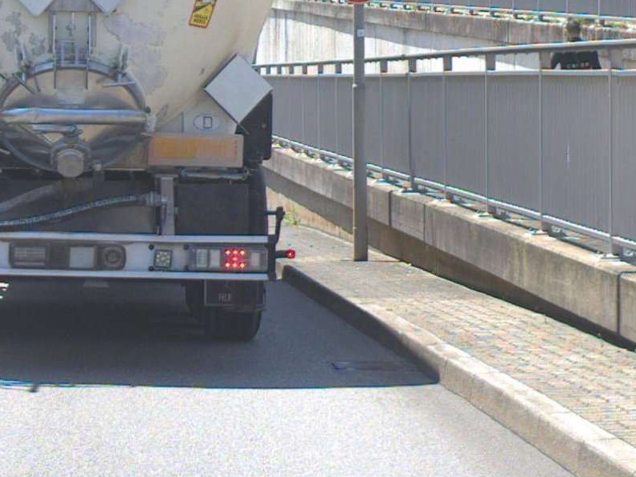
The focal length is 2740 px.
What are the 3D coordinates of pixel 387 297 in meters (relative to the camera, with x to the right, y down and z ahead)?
(0.55, 0.46, 21.59)

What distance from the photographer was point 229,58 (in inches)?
620

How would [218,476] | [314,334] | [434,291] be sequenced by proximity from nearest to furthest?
1. [218,476]
2. [314,334]
3. [434,291]

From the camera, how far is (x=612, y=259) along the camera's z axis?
17.1m

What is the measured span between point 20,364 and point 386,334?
3.64 meters

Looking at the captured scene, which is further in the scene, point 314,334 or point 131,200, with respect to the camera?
point 314,334

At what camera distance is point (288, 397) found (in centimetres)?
1464

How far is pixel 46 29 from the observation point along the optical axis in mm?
15197

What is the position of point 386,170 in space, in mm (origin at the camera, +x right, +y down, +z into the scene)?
(769, -757, 30714)

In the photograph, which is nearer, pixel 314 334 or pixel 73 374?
pixel 73 374

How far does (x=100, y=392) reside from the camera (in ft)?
48.5

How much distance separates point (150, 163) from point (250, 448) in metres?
3.87

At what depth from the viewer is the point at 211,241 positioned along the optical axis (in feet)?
51.1

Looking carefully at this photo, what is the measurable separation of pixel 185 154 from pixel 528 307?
180 inches

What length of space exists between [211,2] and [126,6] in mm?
556

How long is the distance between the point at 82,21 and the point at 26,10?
1.07 ft

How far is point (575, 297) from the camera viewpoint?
17394 millimetres

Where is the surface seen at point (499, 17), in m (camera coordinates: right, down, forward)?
(3.05, -3.68, 45.99)

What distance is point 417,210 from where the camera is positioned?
26060mm

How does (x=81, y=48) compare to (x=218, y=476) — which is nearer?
(x=218, y=476)

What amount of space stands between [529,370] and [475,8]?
34.9 m

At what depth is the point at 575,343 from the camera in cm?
1635

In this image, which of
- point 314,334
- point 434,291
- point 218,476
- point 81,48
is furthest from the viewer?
point 434,291
